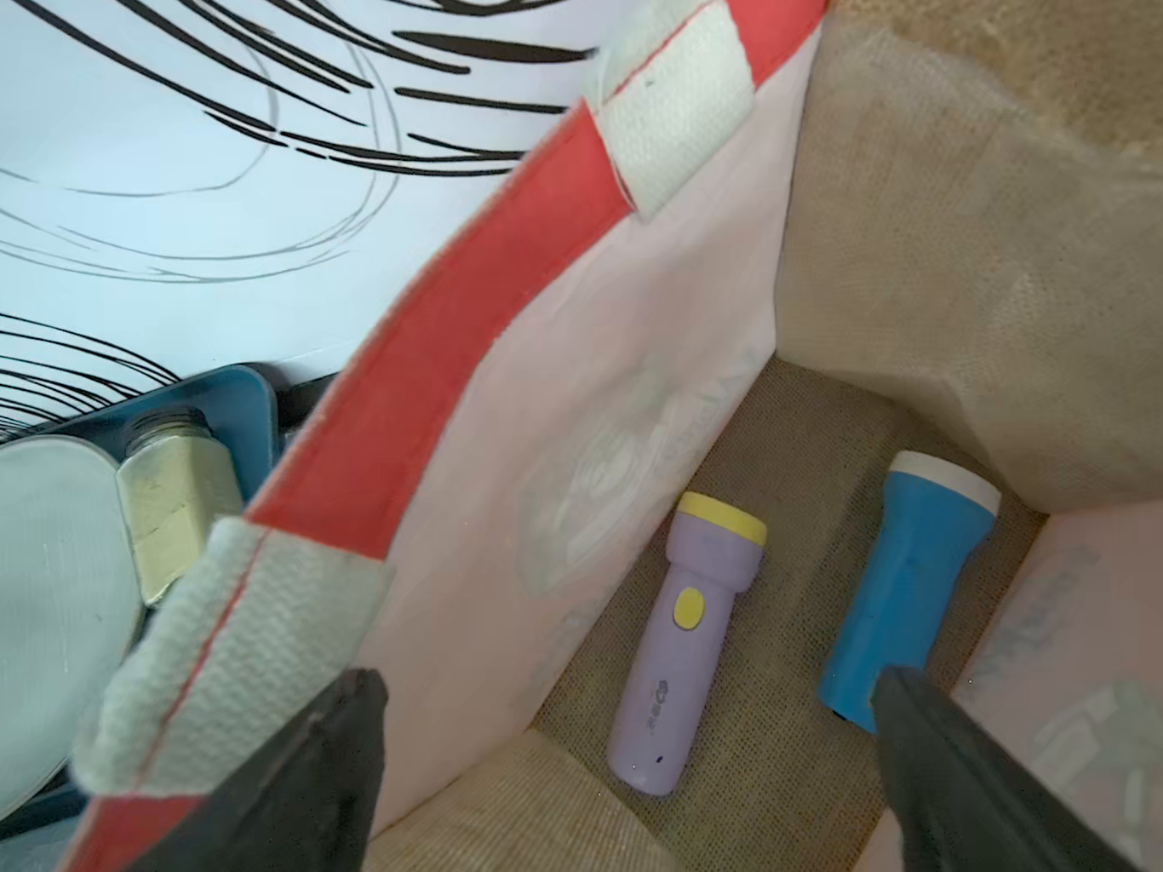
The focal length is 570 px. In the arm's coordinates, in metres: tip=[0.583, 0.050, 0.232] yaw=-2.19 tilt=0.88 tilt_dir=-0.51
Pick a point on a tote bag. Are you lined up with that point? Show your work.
Tote bag: pixel (1070, 215)
Spot straight below the gripper: (687, 658)
Offset right in the picture ≈ 0.108 m
Offset up in the picture ≈ 0.102 m
Picture right, in the arm's axes = (cos(yaw), sin(yaw)) = (cos(-2.19), sin(-2.19)) = (-0.580, -0.814)
Picture up, in the arm's axes = (-sin(yaw), cos(yaw)) = (0.814, -0.580)
Move = offset right × picture right + offset up × picture up = 0.108 × (-0.580, -0.814) + 0.102 × (0.814, -0.580) = (0.020, -0.147) m
New position = tip + move = (0.583, 0.050) + (0.020, -0.147) = (0.603, -0.097) m
Length of the move = √(0.020² + (-0.147)²) = 0.148 m
Lined up (within 0.02 m)? 0.148 ≥ 0.02, so no
